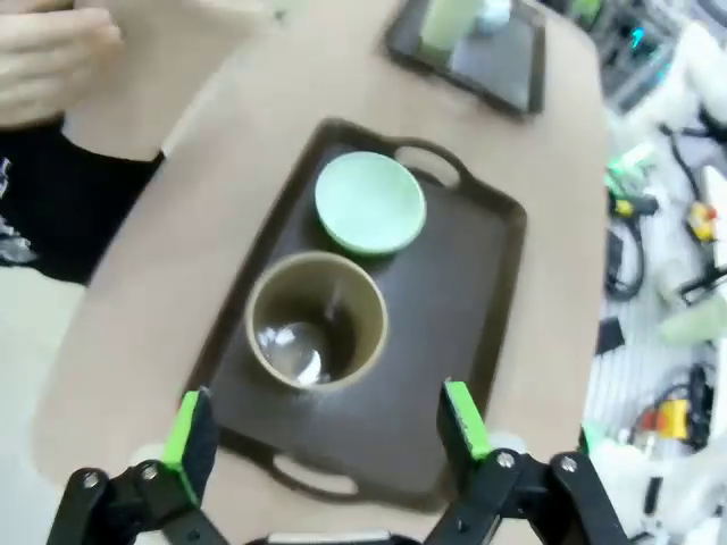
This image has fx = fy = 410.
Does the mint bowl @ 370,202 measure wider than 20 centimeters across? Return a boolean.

False

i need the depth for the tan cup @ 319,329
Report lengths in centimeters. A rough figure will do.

41 centimeters.

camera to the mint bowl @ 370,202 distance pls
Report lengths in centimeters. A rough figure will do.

42 centimeters.

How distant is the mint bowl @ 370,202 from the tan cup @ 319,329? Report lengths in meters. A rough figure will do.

0.14 meters.

